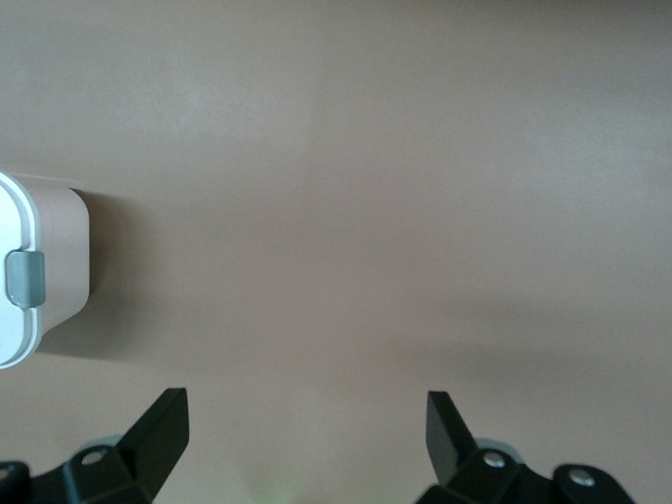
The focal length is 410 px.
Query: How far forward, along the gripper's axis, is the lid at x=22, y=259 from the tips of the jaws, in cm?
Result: Around 28.5 cm
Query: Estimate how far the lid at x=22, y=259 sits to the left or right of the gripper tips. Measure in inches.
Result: Left 13.1 in
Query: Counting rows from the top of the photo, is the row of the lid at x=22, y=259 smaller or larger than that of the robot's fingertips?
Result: Smaller
